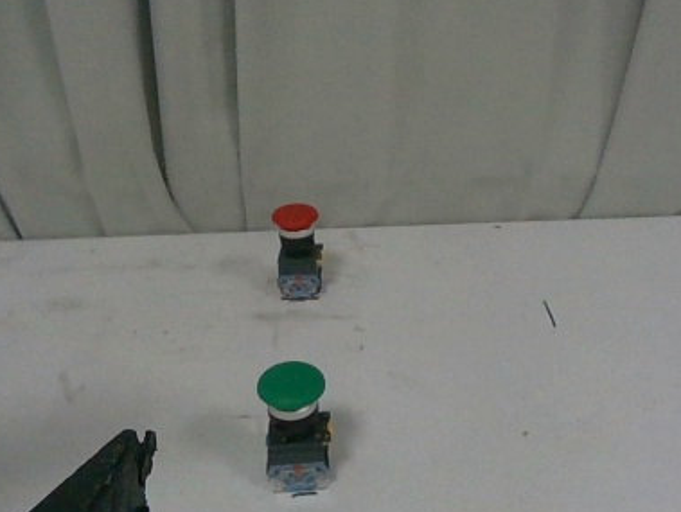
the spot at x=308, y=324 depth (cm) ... 58.1
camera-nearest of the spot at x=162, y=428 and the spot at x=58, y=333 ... spot at x=162, y=428
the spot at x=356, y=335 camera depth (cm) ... 56.6
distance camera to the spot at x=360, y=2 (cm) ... 58.1
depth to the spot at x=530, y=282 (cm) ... 62.2
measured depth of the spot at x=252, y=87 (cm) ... 62.1
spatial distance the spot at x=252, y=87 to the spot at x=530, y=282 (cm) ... 29.5
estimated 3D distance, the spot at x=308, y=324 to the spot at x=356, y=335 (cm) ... 4.2
